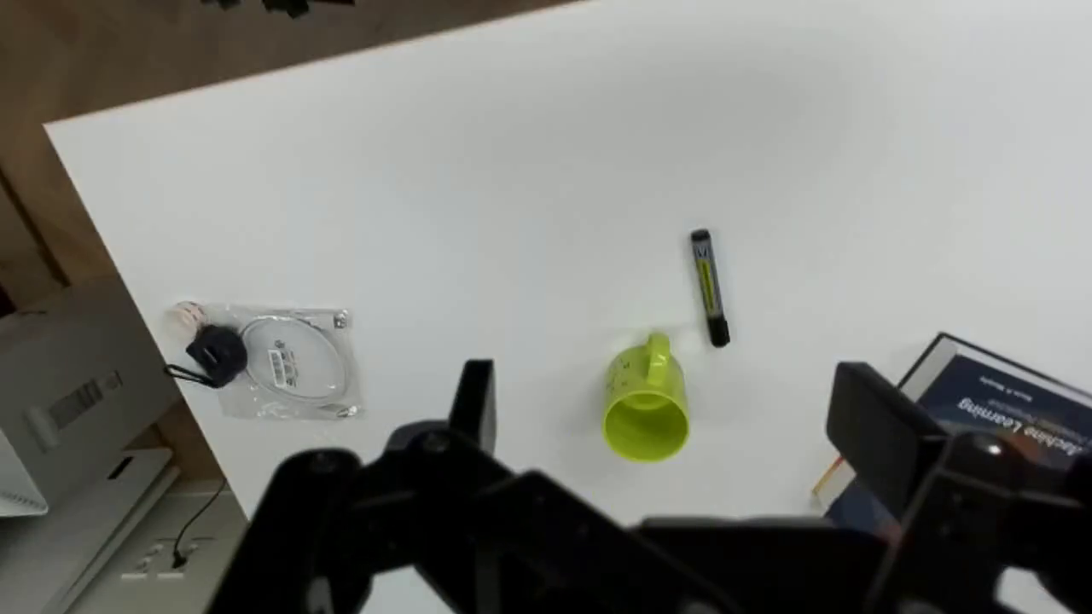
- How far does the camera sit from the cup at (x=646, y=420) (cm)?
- 68.8 centimetres
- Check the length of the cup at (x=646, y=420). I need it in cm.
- 12.5 centimetres
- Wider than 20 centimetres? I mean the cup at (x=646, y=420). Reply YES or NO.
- NO
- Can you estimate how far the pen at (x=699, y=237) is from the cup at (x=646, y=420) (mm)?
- 213 millimetres
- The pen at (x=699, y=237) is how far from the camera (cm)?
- 60.6 centimetres
